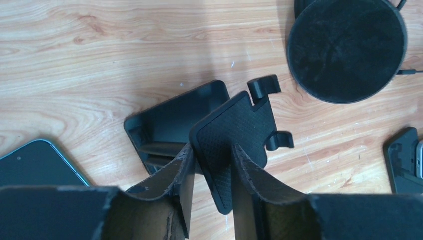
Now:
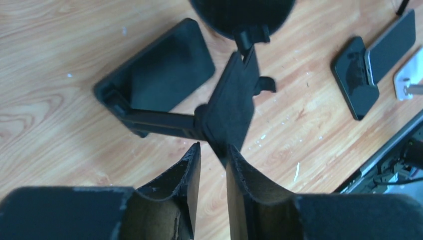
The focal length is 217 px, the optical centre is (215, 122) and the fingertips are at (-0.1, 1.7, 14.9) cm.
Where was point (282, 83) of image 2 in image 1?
[337, 148]
